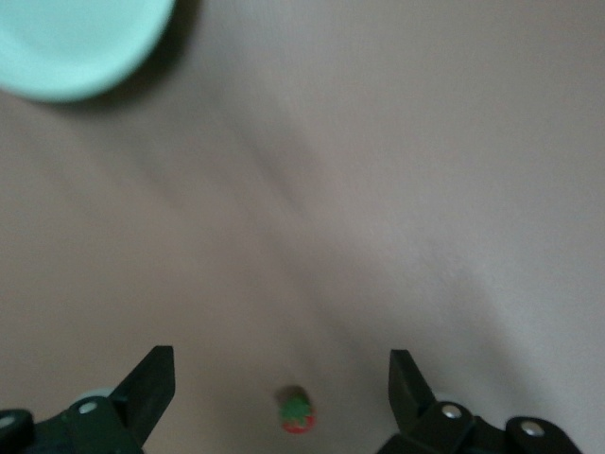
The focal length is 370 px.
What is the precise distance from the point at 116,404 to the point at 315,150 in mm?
215

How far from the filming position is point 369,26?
0.852 ft

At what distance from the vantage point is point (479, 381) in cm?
31.7

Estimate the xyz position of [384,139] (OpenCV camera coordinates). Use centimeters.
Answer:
(5.9, -6.9, 27.6)

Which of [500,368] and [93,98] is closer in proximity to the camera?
[93,98]

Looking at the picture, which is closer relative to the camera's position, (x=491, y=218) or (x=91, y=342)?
(x=491, y=218)

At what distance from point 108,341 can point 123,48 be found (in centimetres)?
24.8

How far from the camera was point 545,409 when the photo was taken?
0.319m

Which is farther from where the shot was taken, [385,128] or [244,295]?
[244,295]

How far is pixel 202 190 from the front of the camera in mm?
294

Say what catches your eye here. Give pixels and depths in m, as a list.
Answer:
- strawberry (295, 411): 0.315 m

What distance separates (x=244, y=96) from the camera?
276 millimetres

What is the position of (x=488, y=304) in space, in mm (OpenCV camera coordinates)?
(151, 60, 300)

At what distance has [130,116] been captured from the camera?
11.18 inches

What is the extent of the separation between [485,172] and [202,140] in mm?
219

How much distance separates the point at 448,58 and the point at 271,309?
23.8 centimetres

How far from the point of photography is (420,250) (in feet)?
0.965

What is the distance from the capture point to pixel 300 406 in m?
0.318
